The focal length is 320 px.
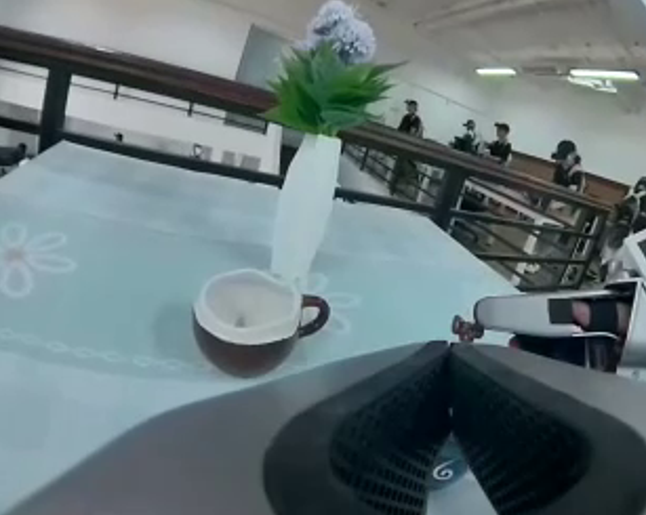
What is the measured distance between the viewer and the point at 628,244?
5.94 inches

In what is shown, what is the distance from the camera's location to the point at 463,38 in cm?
442.0

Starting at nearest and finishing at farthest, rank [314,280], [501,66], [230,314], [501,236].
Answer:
1. [230,314]
2. [314,280]
3. [501,236]
4. [501,66]

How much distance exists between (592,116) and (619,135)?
58.9 centimetres

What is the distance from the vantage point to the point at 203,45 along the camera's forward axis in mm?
4828

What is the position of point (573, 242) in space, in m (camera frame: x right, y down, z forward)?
(1.594, -0.029, 1.651)

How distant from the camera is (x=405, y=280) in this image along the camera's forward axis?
0.567m

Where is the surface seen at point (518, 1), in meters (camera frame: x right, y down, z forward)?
(2.300, -3.352, 2.722)

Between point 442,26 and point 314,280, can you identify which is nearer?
point 314,280

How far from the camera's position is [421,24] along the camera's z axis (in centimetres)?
436.1

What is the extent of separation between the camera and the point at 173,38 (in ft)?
15.416

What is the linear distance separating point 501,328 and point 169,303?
0.353 metres

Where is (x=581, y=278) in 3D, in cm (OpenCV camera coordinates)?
(160.7, 21.7, 161.0)

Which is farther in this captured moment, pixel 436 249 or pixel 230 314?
pixel 436 249

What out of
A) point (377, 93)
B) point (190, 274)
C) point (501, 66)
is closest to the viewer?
point (377, 93)

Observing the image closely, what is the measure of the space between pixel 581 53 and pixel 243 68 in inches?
225.70

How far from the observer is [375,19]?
4.406 m

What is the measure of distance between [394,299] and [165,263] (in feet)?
1.088

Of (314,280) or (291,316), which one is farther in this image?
(314,280)

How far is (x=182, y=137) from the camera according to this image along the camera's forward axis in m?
5.345

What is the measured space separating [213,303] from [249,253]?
0.747 feet

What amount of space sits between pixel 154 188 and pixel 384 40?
5.299m

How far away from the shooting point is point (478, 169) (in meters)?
1.065
